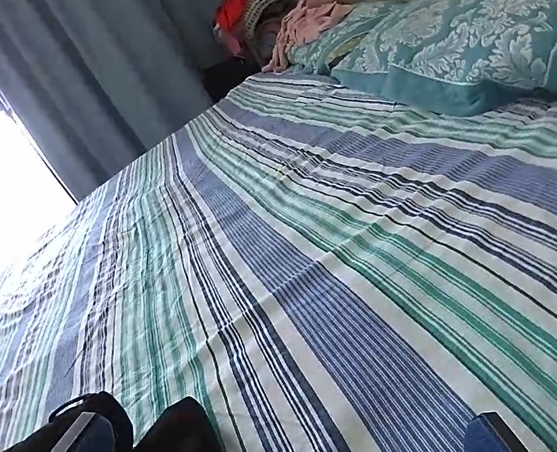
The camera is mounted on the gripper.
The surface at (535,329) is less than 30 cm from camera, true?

Yes.

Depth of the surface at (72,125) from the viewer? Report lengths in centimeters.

225.5

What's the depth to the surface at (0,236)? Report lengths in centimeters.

286.4

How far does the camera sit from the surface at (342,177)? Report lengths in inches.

20.9

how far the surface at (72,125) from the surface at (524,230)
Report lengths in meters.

2.523

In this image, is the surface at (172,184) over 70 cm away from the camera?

Yes.

